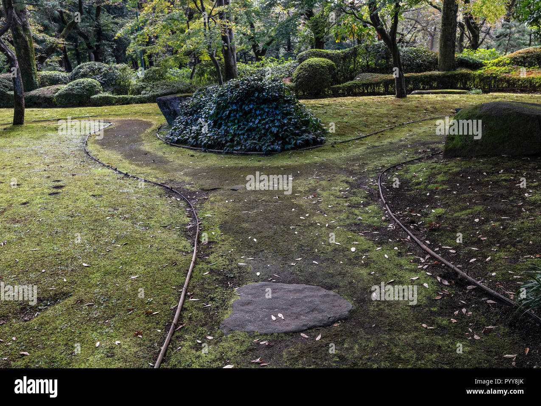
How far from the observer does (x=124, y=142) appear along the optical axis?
10.8 metres

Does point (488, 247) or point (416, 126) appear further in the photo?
point (416, 126)

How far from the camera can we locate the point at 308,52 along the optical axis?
1827cm

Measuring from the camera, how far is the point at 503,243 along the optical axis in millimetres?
4132

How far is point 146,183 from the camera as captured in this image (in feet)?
23.6

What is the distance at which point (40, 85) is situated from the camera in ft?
66.2

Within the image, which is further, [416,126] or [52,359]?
[416,126]

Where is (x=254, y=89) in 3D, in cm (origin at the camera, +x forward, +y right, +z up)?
(995, -43, 306)

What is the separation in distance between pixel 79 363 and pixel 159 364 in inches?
24.0

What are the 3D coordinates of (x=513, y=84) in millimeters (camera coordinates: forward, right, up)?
(16231, 10635, 5198)

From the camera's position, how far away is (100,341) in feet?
10.1

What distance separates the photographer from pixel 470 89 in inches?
662

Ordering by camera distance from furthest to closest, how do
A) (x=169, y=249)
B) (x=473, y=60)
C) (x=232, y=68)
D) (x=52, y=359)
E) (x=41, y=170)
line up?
(x=473, y=60) → (x=232, y=68) → (x=41, y=170) → (x=169, y=249) → (x=52, y=359)

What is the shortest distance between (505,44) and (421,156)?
25.4 m

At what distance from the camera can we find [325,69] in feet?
53.7

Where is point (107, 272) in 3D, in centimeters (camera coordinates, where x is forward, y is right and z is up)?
(407, -180, -77)

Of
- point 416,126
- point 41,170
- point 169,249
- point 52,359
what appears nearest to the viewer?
point 52,359

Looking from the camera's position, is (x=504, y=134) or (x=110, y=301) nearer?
(x=110, y=301)

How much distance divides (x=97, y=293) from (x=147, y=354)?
1.11 meters

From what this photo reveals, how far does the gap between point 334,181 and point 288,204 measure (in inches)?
54.3

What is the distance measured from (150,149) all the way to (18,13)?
14.1 meters

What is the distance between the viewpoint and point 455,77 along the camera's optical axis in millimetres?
16909

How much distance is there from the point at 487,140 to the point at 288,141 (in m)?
4.31
